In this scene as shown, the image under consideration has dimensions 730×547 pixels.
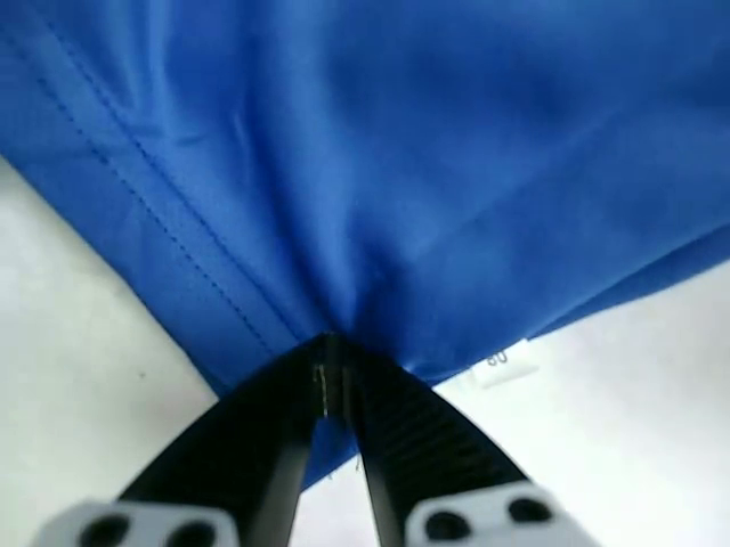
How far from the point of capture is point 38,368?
5.16 inches

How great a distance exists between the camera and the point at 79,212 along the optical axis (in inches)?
4.63

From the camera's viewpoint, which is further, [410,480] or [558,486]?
[558,486]

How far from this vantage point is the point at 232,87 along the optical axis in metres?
0.12

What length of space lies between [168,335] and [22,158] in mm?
51

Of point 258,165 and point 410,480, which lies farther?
point 258,165

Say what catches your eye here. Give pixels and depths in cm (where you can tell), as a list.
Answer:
- blue shirt (434, 170): 12.7 cm
- small white tag (500, 362)

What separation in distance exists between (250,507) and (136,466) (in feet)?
0.25

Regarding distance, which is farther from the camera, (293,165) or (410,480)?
(293,165)

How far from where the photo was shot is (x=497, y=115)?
0.412 ft

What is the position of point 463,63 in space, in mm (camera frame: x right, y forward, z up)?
(26, 121, 48)

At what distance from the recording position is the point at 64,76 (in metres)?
0.11

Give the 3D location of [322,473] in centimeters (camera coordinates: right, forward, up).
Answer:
(-0.8, 13.4, -5.3)

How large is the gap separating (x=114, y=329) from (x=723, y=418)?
146 mm

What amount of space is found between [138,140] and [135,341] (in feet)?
0.16

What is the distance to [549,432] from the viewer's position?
12.6 centimetres

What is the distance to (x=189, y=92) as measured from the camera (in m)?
0.12

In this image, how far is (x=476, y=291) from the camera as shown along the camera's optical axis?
5.05 inches
